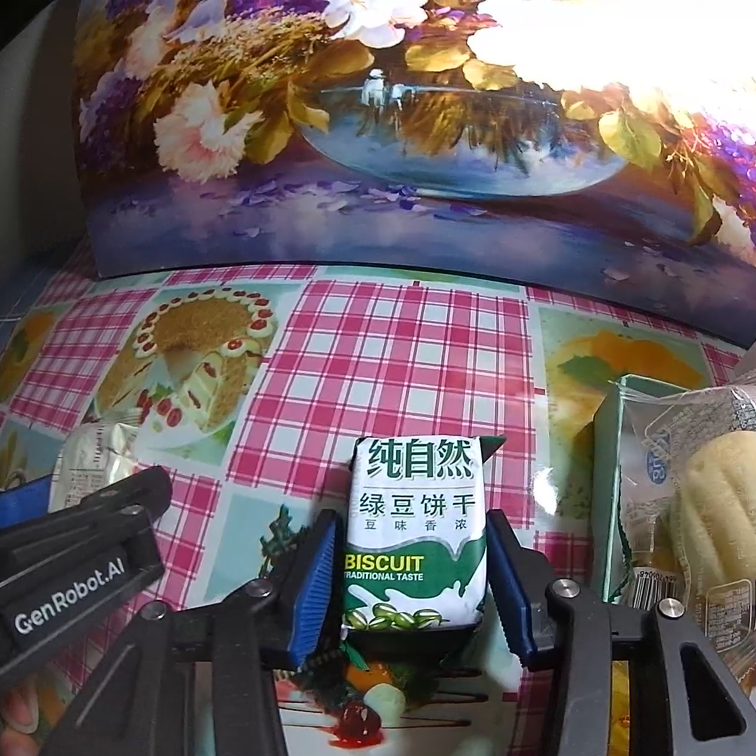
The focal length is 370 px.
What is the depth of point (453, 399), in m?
0.15
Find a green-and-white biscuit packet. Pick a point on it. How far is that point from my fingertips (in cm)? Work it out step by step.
Where the fingertips would meet: pixel (411, 521), depth: about 12.9 cm
Green-and-white biscuit packet: pixel (416, 557), depth: about 9.8 cm
Forward = object depth - fingertip depth = 9.8 - 12.9 = -3.1 cm
Right of the fingertips: about 0.1 cm
Down from the fingertips: about 0.2 cm
Total distance = sqrt(forward^2 + right^2 + down^2) = sqrt((-3.1)^2 + 0.1^2 + 0.2^2) = 3.1 cm
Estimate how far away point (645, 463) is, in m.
0.11
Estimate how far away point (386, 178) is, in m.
0.16
